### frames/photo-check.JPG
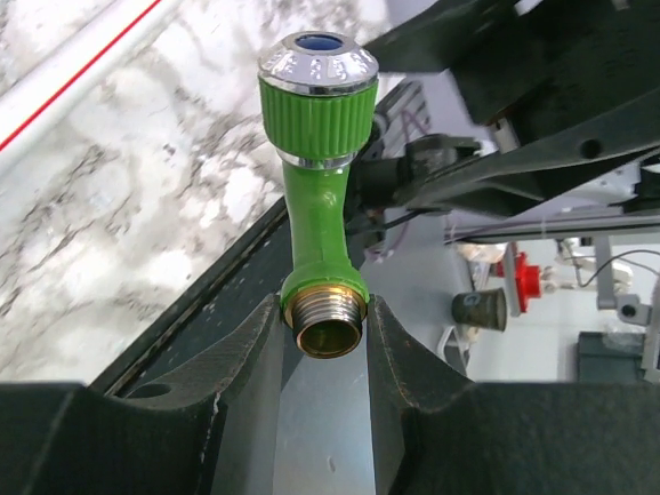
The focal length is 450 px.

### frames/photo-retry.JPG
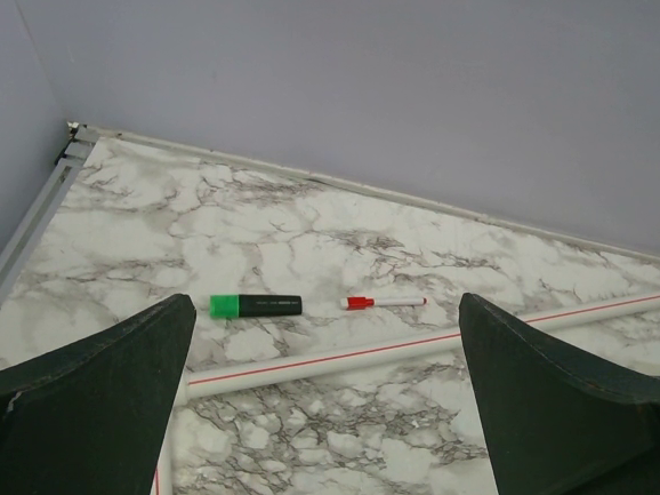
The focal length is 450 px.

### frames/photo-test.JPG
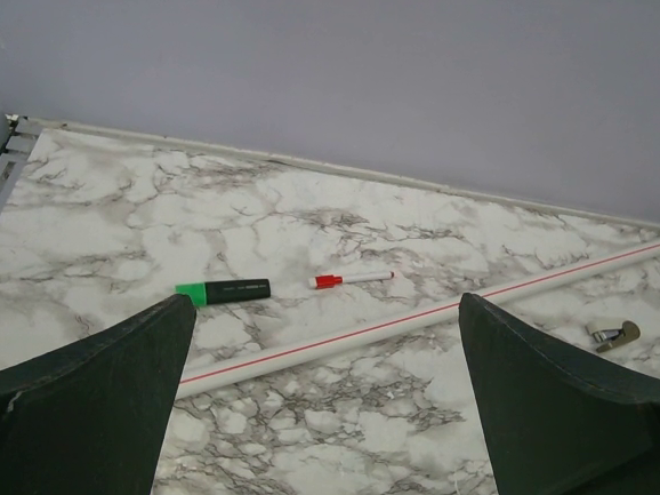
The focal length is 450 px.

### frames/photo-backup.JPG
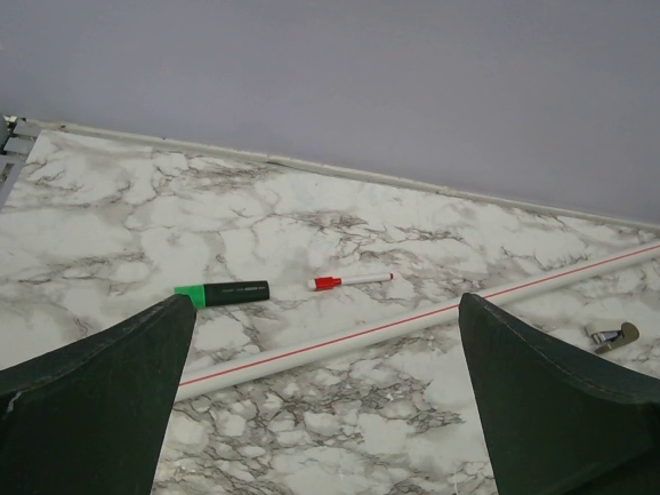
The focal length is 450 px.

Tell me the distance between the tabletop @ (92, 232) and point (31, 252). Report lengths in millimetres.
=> ~63 mm
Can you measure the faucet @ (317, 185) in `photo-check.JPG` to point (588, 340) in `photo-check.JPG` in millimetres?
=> 2824 mm
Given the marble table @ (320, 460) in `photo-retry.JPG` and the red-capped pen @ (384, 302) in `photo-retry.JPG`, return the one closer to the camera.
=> That's the marble table.
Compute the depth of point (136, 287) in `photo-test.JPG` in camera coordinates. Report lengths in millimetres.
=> Looks like 504 mm.
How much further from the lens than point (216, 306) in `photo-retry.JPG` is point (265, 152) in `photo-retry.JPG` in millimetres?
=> Roughly 131 mm.
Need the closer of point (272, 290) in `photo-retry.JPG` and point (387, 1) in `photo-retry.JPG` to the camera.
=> Point (387, 1) in `photo-retry.JPG`, I think.
